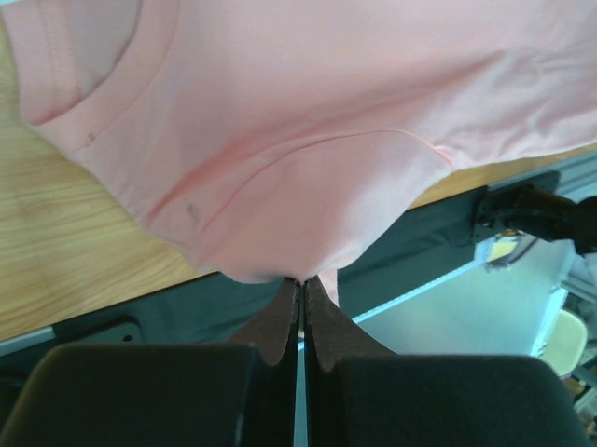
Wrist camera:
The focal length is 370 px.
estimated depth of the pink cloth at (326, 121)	10 inches
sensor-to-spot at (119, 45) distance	8 inches
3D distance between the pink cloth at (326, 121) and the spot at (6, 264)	9 inches
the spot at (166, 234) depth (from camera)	10 inches
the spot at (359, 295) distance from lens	16 inches
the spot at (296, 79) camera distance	10 inches
